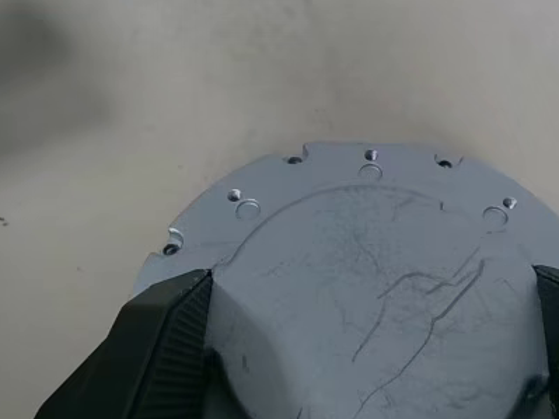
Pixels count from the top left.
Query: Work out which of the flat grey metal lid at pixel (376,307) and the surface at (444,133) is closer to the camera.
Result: flat grey metal lid at pixel (376,307)
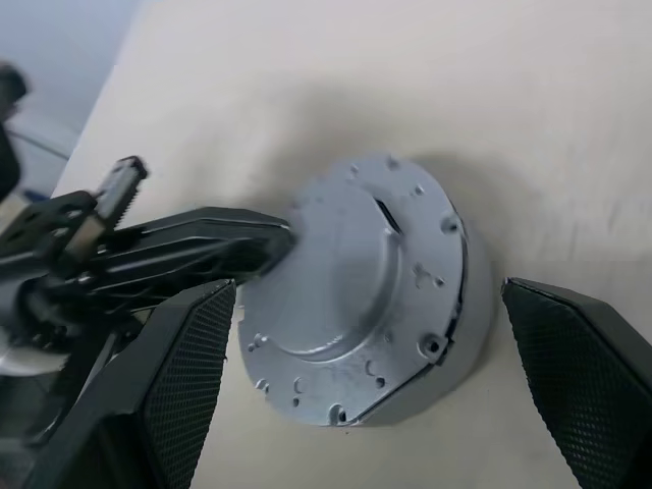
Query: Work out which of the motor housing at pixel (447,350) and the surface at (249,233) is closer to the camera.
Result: motor housing at pixel (447,350)
